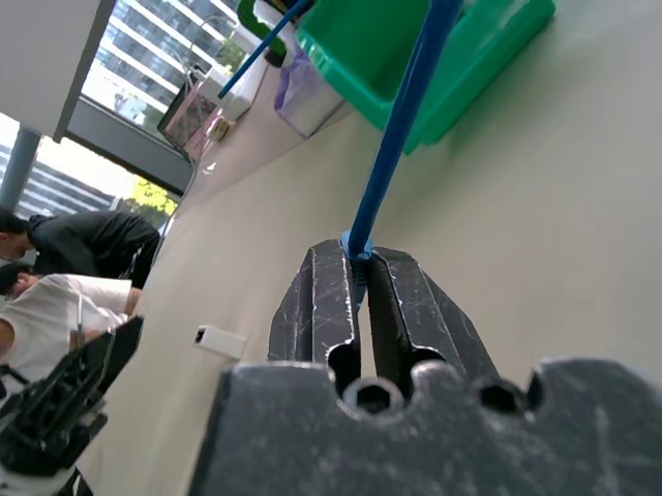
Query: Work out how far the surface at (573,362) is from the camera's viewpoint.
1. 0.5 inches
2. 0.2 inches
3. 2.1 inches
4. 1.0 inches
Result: 3
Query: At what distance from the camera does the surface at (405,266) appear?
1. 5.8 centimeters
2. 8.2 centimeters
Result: 2
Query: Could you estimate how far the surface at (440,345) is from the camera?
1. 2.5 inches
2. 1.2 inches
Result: 1
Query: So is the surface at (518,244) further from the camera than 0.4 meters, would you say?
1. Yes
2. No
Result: 2
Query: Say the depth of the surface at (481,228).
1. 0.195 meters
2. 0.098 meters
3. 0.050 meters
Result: 1
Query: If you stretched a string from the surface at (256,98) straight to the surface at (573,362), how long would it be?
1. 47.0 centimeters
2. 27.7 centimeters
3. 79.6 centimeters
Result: 3
